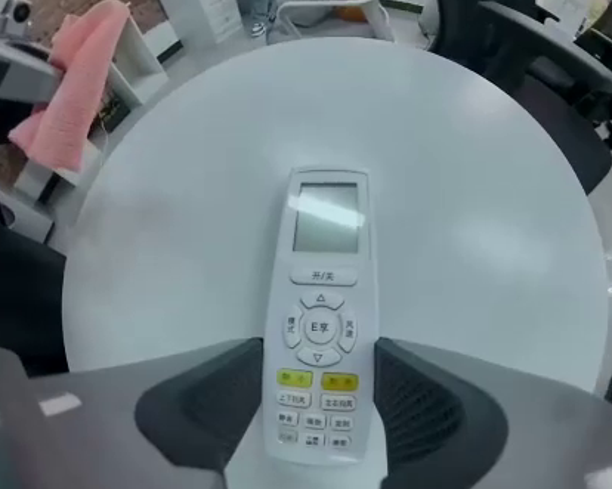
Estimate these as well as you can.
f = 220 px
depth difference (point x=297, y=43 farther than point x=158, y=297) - 6.7 cm
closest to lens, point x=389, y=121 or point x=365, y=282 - Point x=365, y=282
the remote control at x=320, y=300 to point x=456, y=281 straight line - 9.5 cm
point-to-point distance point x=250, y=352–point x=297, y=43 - 33.6 cm
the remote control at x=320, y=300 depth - 11.3 cm
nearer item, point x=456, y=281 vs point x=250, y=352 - Point x=250, y=352
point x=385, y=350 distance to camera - 9.5 cm
